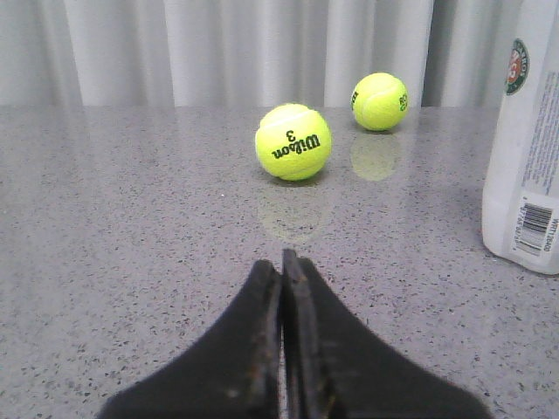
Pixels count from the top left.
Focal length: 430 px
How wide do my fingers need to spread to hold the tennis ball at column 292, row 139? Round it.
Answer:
~0.07 m
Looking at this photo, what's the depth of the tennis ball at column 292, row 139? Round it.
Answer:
~0.36 m
